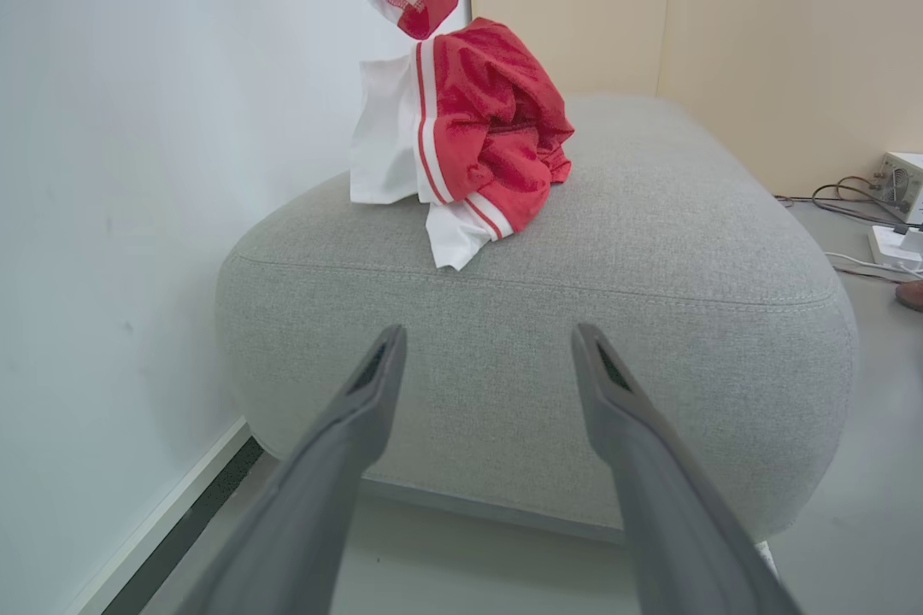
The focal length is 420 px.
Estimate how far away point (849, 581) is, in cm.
39.1
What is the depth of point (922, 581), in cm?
38.0
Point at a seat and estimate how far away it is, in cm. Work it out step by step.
Location: (620, 254)
Edges: (216, 308), (855, 322)
Size in pixels = sqrt((855 - 216)^2 + (322 - 308)^2) = 639 px
Real size ≈ 51.0 cm
Distance = focal length * real size / size in pixels = 420 * 51.0 / 639 = 33.5 cm
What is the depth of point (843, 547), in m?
0.419
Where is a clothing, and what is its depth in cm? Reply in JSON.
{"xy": [484, 129], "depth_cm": 32.6}
